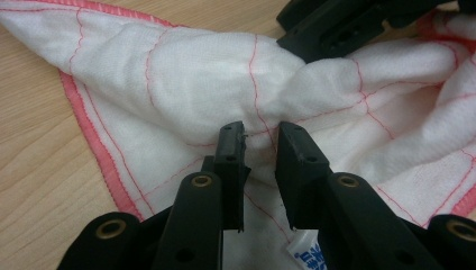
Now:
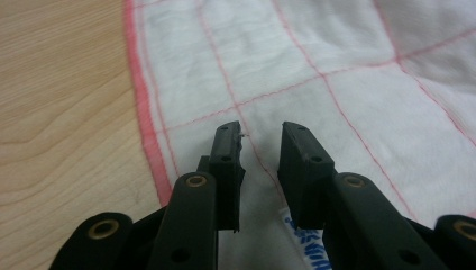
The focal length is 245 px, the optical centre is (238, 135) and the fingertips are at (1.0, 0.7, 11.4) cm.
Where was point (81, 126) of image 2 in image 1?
[47, 159]
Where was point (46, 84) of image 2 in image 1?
[13, 115]
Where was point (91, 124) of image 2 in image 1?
[58, 157]
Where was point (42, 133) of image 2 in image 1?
[6, 167]
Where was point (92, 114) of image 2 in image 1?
[60, 146]
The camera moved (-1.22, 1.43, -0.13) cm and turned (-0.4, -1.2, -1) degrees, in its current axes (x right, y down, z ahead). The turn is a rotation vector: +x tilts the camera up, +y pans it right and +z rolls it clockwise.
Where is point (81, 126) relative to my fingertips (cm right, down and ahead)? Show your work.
In image 1: (47, 159)
Lens distortion: small
Corrected for the turn = (47, 159) rotated by (0.4, 1.2, 1) degrees = (55, 154)
Parallax in y = 154 − 126 = 28 px
Pixels from centre = 154 − 135 = 19 px
Depth = (focal length × move down − pixels from centre × move ahead) ÷ parallax = (245 × 1.43 − 19 × (-0.13)) ÷ 28 = (350.35 − (-2.47)) ÷ 28 = 352.82 ÷ 28 = 12.6 cm
Right of the camera = (x − centre x) × depth ÷ focal length = (81 − 238) × 12.6 ÷ 245 = -8.1 cm
Down from the camera = (y − centre y) × depth ÷ focal length = (126 − 135) × 12.6 ÷ 245 = -0.5 cm
Offset = (right, down, depth) − fingertips = (-8.1, -0.5, 12.6) − (1.0, 0.7, 11.4) = (-9.1, -1.2, 1.2) cm
Would the fingertips close on that exact spot? no
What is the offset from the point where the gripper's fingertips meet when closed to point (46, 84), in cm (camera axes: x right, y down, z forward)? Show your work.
In image 1: (13, 115)
Lens distortion: small
Corrected for the turn = (13, 115) rotated by (0.4, 1.2, 1) degrees = (23, 110)
Parallax in y = 110 − 84 = 26 px
Pixels from centre = 110 − 135 = -25 px
Depth = (focal length × move down − pixels from centre × move ahead) ÷ parallax = (245 × 1.43 − (-25) × (-0.13)) ÷ 26 = (350.35 − 3.25) ÷ 26 = 347.1 ÷ 26 = 13.4 cm
Right of the camera = (x − centre x) × depth ÷ focal length = (46 − 238) × 13.4 ÷ 245 = -10.5 cm
Down from the camera = (y − centre y) × depth ÷ focal length = (84 − 135) × 13.4 ÷ 245 = -2.8 cm
Offset = (right, down, depth) − fingertips = (-10.5, -2.8, 13.4) − (1.0, 0.7, 11.4) = (-11.5, -3.5, 2.0) cm
Would the fingertips close on that exact spot? no
